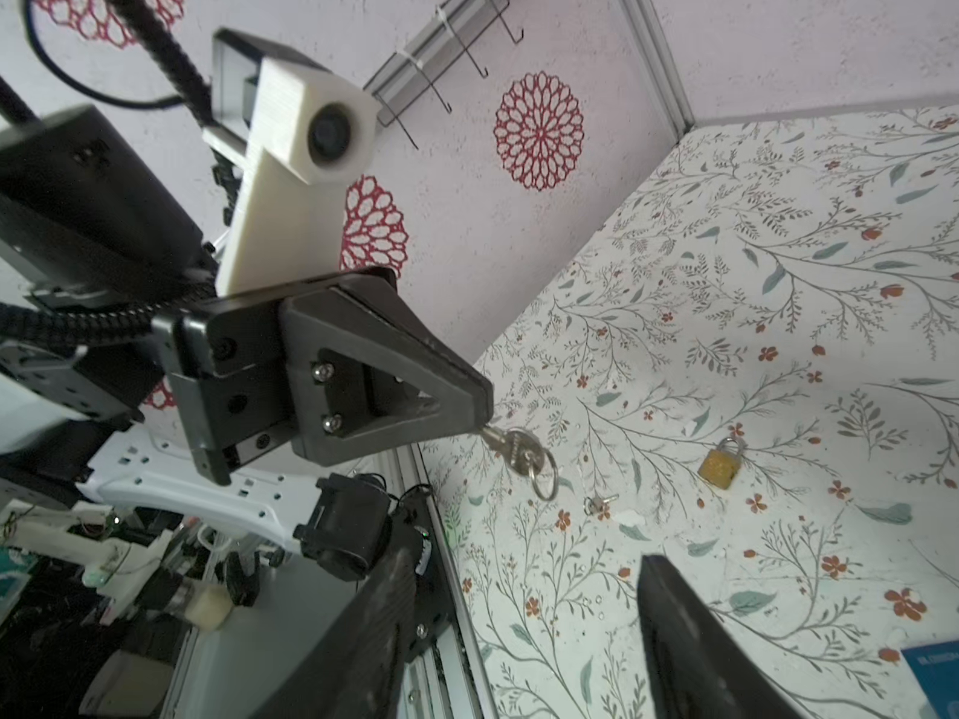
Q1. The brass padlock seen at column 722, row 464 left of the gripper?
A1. no

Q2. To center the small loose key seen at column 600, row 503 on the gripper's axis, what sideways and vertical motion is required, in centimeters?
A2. The gripper should go 7.6 centimeters to the right and 22.0 centimeters down.

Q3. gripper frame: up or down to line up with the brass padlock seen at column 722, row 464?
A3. In the end effector's frame, the vertical direction toward the brass padlock seen at column 722, row 464 is down.

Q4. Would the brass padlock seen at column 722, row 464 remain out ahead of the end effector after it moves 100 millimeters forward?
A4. yes

